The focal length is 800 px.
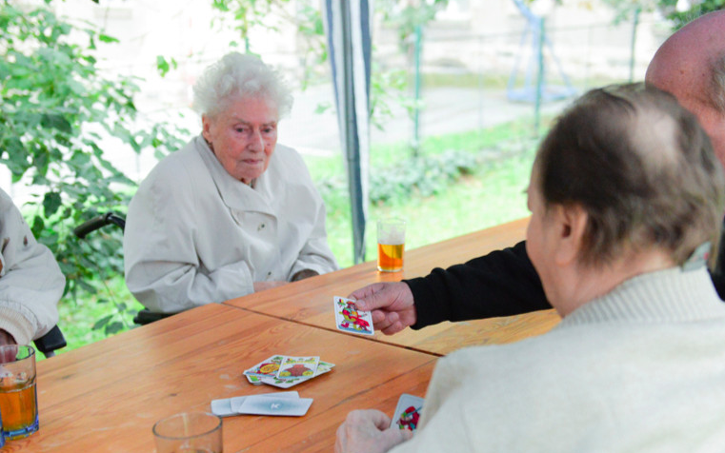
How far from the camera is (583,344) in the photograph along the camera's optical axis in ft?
3.23

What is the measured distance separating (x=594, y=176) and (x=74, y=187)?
126 inches

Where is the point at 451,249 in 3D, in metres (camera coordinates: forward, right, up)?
(3.14, 0.34, -0.09)

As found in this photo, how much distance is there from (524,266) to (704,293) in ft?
4.05

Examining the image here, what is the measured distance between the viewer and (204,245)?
2967 millimetres

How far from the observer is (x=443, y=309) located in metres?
2.23

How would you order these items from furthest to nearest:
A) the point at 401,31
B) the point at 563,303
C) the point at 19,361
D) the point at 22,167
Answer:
1. the point at 401,31
2. the point at 22,167
3. the point at 19,361
4. the point at 563,303

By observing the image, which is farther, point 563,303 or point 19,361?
point 19,361

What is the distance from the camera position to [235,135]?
303 centimetres

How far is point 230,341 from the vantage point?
215 cm

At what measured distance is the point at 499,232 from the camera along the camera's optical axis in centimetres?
340

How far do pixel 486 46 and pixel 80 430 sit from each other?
44.4 ft

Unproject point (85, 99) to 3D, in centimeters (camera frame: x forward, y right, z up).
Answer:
(386, -134, 61)

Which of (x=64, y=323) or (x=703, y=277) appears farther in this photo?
(x=64, y=323)

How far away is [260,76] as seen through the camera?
309 centimetres

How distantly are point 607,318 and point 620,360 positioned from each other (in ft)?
0.31

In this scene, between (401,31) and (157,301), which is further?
(401,31)

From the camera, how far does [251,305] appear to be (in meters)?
2.50

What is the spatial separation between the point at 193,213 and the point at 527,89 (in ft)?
36.7

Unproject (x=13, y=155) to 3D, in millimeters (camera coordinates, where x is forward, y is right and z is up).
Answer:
(3513, -1540, 314)

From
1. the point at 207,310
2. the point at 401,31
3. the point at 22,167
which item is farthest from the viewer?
the point at 401,31

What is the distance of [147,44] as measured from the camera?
6884 millimetres

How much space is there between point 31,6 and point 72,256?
1476 mm
